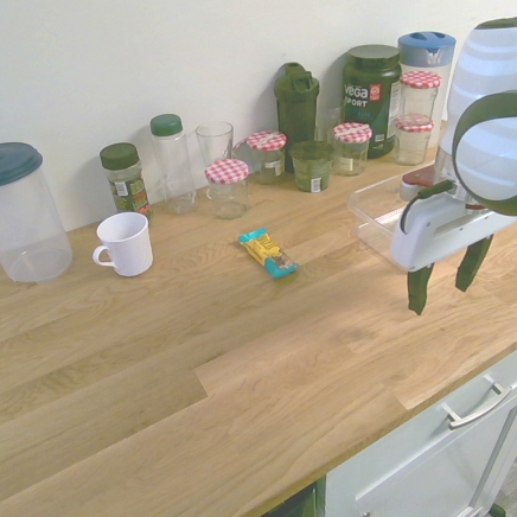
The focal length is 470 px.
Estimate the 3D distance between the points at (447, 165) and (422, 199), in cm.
4.9
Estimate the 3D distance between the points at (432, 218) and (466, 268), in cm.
17.5
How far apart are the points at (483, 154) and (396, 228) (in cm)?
16.6
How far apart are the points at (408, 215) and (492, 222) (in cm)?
14.3
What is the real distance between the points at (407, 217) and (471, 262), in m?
0.181
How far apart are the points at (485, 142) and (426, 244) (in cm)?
17.2
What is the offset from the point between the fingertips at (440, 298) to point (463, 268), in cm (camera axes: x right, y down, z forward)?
3.2, -4.0, 0.3
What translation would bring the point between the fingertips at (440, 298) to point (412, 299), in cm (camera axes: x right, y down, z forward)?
-4.6, -0.2, -2.4
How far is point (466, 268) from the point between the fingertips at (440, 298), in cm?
5.3
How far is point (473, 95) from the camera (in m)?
0.448
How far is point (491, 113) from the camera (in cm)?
35.7
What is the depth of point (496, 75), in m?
0.428
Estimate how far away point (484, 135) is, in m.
0.361
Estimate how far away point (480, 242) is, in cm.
59.3
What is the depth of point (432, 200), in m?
0.502
